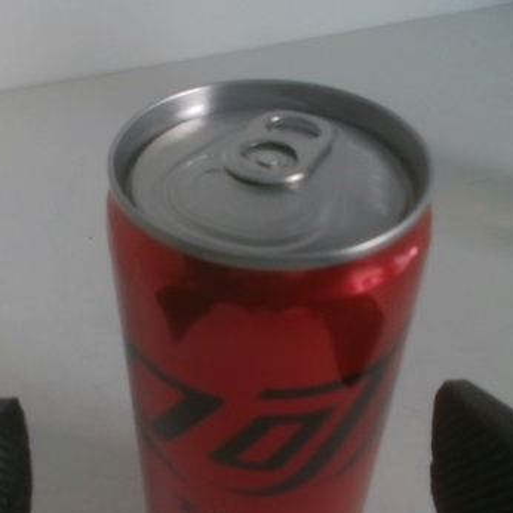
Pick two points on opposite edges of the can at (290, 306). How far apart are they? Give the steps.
Actual span ~ 5.1 cm
Endpoints: (119, 306), (412, 306)
Apparent span = 412 - 119 = 293 px
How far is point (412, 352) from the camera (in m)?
0.273
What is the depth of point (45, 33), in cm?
43.6
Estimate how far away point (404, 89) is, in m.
0.468
